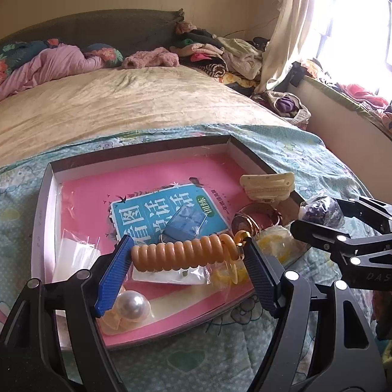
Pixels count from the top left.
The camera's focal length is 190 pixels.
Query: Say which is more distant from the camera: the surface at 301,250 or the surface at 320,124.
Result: the surface at 320,124
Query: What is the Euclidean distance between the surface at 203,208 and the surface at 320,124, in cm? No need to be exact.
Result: 173 cm
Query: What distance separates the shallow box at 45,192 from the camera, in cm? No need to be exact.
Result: 16 cm
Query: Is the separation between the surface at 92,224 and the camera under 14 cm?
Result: no
